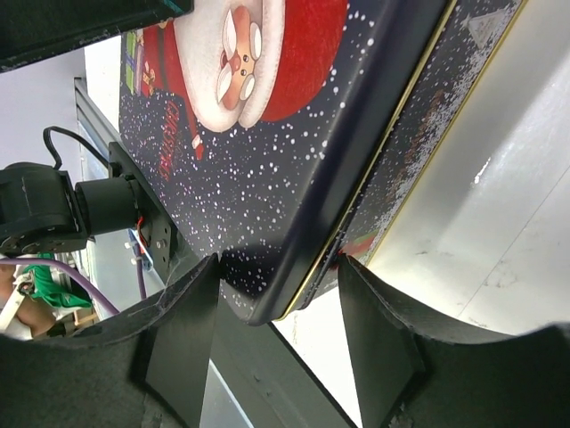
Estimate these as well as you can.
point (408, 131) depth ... 0.105 meters
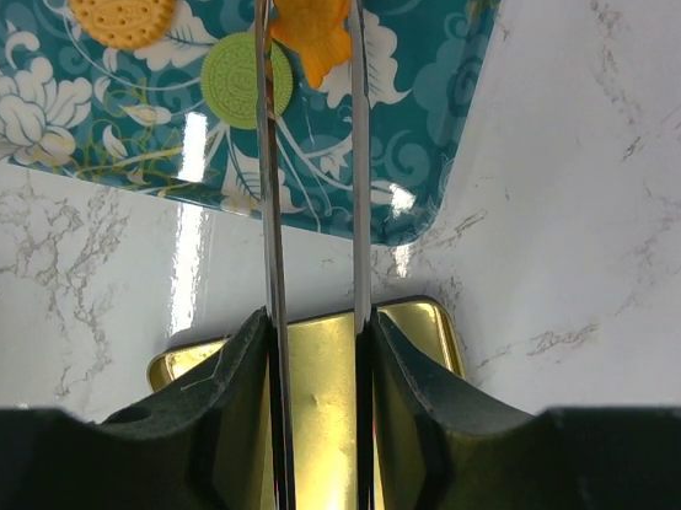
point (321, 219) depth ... 0.248 meters
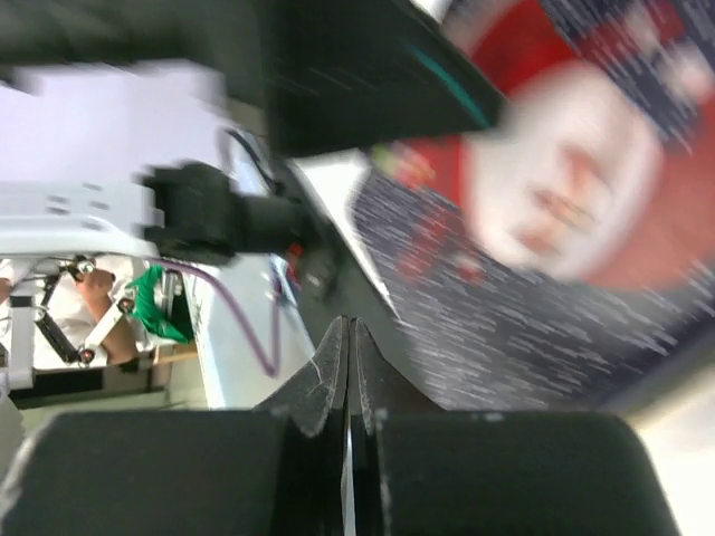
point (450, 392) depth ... 0.172 meters
